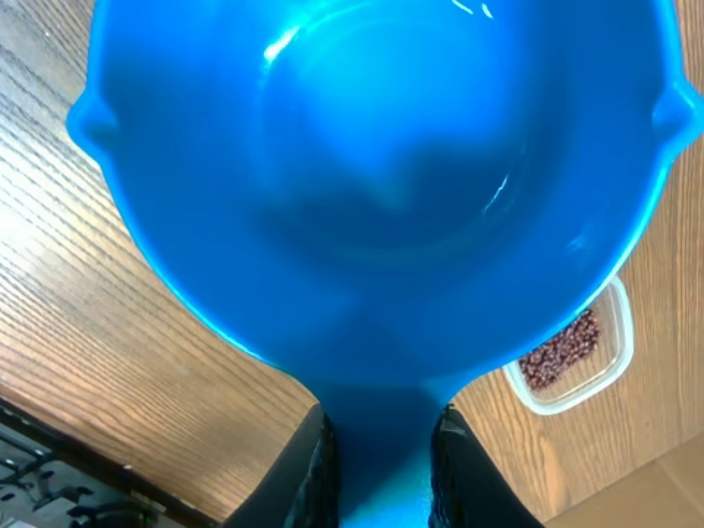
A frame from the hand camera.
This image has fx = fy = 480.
point (50, 307) depth = 34.7 cm
point (584, 377) camera distance = 44.9 cm
camera range to point (407, 220) = 11.5 cm
point (275, 153) z distance from camera = 11.3 cm
real distance point (407, 220) to point (528, 464) = 64.0 cm
point (294, 429) depth estimate = 47.6 cm
more distant: point (131, 310) or point (528, 464) = point (528, 464)
